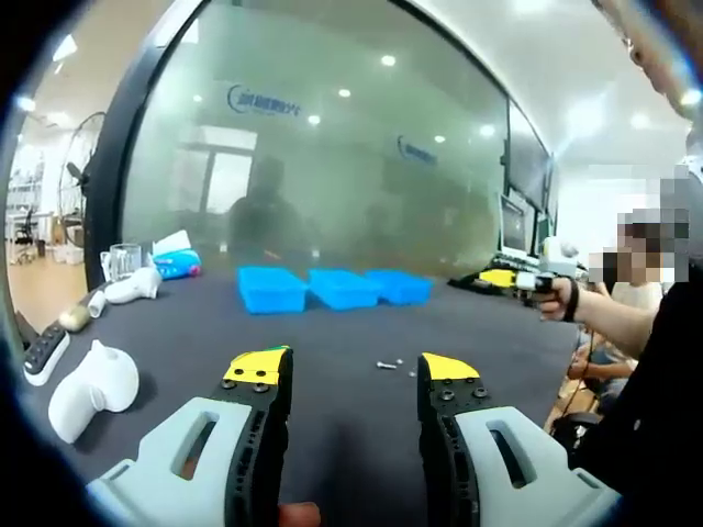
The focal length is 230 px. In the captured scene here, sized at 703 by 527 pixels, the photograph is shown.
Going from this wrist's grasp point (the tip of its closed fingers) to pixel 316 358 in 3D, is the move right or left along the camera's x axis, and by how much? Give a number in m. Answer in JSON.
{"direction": "left", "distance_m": 0.061}

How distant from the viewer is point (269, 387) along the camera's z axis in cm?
7.0

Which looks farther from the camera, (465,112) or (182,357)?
(465,112)

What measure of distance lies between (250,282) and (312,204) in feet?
1.199

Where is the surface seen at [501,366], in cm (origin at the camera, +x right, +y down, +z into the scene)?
(22.4, 17.0, 28.8)

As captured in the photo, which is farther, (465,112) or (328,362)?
(465,112)

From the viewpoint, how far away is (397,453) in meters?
0.145

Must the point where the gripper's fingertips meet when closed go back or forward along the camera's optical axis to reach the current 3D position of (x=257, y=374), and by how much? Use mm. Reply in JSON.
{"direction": "back", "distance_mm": 46}

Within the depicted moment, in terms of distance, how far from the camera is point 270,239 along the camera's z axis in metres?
0.651

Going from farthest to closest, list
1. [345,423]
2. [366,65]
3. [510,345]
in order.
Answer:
[366,65] > [510,345] > [345,423]

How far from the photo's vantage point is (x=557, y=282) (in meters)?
0.296

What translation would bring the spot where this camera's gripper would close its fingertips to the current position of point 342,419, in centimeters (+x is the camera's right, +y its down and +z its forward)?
(-1.4, 11.2, 6.8)

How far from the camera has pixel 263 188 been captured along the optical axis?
62.5 centimetres

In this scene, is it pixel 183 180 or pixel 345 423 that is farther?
pixel 183 180

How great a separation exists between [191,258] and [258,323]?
299mm

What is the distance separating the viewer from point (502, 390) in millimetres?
224

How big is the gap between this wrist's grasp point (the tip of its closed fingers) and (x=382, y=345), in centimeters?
28.7

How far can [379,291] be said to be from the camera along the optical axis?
0.521 m

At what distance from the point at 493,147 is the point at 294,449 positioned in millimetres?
1662

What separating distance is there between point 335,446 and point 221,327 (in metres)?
0.272

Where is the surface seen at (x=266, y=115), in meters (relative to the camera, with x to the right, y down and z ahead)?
(-0.295, -0.453, 0.599)

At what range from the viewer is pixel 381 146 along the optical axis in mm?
810

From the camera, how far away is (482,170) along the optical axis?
1140 mm

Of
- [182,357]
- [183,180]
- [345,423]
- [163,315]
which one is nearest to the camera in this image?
[345,423]

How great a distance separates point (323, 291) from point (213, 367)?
305mm

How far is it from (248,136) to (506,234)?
106.4 centimetres

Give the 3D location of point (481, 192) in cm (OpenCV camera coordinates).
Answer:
(68.8, -36.7, 114.3)
